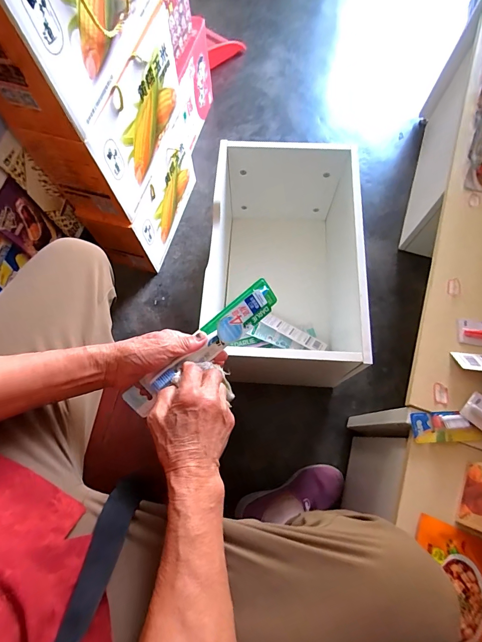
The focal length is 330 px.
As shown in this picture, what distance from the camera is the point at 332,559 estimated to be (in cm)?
28.4

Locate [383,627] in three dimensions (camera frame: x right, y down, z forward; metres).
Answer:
(0.112, 0.240, 0.256)

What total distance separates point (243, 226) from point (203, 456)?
747 mm

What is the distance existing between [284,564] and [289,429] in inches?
20.28

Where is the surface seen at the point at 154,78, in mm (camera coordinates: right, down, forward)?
(-164, -462, 621)

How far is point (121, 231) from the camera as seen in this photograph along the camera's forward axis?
0.73 m

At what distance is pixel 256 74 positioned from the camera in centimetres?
111.0

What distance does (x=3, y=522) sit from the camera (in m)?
0.29

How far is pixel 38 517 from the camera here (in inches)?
12.06

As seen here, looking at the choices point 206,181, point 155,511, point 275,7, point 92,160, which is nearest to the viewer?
point 155,511

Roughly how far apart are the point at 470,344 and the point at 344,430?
36.7 centimetres

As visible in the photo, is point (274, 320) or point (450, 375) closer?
point (450, 375)

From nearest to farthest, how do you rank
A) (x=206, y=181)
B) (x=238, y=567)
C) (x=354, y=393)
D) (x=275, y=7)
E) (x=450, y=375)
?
(x=238, y=567) < (x=450, y=375) < (x=354, y=393) < (x=206, y=181) < (x=275, y=7)

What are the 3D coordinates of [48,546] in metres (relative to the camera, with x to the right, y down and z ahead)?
(-0.166, 0.195, 0.282)

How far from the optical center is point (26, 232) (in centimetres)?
61.8

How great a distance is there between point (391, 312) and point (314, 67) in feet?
2.88

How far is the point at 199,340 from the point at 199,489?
162mm

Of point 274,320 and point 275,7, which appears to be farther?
point 275,7

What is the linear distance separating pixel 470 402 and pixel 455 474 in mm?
98

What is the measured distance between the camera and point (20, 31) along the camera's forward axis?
0.37 m

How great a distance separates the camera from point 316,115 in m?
1.06

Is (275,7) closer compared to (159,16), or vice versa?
(159,16)

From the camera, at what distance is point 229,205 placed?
865 mm
